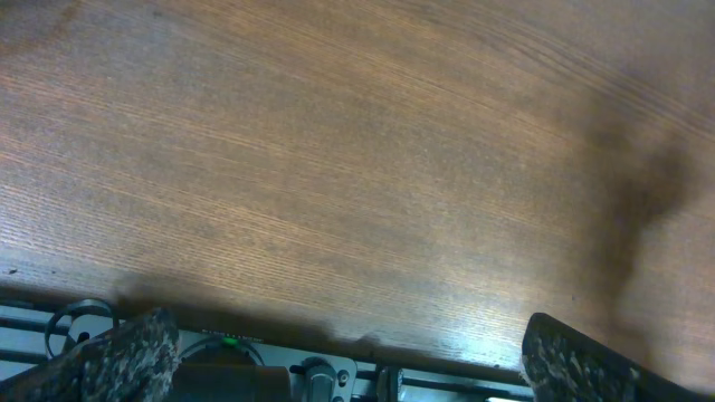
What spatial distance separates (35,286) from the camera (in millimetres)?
252

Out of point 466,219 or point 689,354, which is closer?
point 466,219

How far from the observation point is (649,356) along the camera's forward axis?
16.04 inches

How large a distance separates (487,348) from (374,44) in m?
0.309

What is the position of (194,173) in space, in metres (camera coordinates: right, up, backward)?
(-0.129, 0.022, -0.285)

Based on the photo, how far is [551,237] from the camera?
0.378 m

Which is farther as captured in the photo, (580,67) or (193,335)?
(580,67)

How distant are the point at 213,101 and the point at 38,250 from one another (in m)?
0.164

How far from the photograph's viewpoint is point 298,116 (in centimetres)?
31.1

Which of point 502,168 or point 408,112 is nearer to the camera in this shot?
point 408,112

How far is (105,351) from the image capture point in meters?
0.068

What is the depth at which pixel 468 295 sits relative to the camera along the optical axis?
0.347 metres

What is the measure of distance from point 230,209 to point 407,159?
0.161m

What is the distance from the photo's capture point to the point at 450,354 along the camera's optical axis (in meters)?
0.338

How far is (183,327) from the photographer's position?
25.5 centimetres

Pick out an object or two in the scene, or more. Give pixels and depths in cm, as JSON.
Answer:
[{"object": "rail", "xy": [336, 374], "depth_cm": 28.4}]

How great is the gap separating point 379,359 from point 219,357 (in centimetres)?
14.7

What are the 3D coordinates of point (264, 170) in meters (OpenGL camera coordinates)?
(-0.078, 0.026, -0.300)
